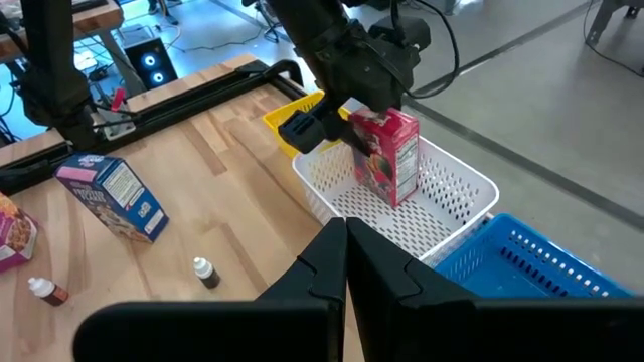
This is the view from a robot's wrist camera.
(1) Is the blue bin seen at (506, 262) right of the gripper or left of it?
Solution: Right
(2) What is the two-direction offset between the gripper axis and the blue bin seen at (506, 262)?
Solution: 0.192 m to the right, 0.155 m down
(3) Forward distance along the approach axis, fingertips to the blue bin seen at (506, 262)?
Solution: Roughly 0.204 m
